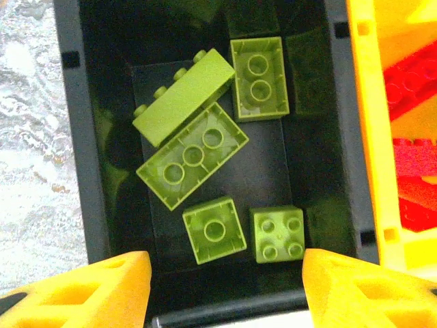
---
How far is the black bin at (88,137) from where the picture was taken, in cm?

10.6 centimeters

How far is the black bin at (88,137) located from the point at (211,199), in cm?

9.8 centimeters

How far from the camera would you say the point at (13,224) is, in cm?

17.8 centimeters

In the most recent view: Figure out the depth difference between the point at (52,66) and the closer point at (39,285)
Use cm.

11.2 centimeters

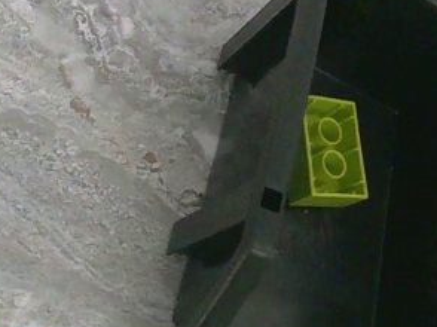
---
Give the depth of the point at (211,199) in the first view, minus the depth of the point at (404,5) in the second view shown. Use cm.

-5.7 centimeters

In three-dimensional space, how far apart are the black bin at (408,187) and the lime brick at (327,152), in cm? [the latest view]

5.9 centimeters

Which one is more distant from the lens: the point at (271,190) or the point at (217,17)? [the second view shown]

the point at (217,17)

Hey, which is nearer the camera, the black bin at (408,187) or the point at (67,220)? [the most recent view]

the point at (67,220)

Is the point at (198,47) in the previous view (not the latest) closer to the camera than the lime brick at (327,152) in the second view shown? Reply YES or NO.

YES

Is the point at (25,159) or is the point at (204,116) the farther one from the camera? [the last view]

the point at (204,116)

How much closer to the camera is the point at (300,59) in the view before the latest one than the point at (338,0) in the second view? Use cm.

10.5 centimeters

